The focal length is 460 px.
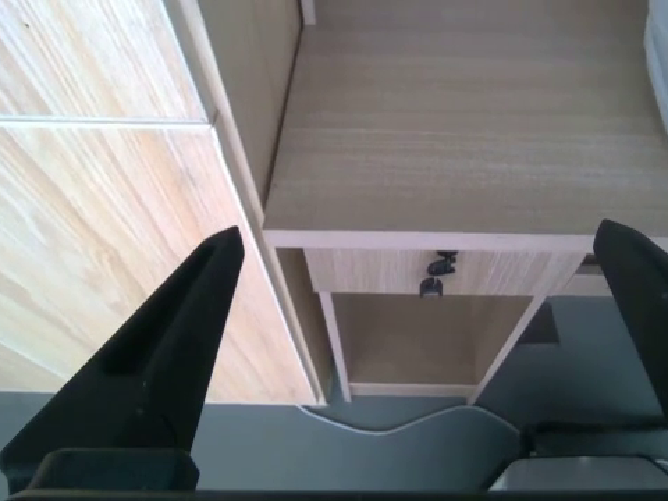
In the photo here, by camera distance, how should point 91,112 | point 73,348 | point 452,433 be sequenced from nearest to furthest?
1. point 91,112
2. point 73,348
3. point 452,433

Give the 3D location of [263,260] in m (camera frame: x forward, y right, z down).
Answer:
(0.487, -0.071, 0.012)

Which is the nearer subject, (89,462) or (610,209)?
(89,462)

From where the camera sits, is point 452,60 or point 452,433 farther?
point 452,433

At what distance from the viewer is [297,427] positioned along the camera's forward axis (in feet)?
3.31

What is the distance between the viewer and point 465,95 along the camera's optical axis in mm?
515

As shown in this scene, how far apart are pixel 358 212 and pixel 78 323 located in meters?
0.46

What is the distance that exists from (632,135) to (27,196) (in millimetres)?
590

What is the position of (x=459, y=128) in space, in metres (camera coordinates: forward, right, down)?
(0.484, 0.134, -0.128)

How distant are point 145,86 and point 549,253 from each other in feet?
1.25

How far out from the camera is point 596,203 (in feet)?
1.37

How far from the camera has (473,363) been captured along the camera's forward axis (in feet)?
3.06

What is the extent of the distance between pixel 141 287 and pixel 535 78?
0.52m

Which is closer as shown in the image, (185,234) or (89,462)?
(89,462)

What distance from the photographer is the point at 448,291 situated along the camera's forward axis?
0.53 meters

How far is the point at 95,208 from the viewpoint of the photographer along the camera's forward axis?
435 millimetres

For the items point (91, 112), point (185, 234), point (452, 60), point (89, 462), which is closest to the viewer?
point (89, 462)

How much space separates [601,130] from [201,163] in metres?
0.41

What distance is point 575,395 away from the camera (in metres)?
1.00

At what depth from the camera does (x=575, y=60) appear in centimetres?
54.3

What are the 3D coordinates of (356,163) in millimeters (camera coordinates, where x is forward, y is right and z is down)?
(465, 24, -86)

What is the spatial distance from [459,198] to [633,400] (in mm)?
875

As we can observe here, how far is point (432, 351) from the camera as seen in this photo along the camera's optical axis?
95.4cm
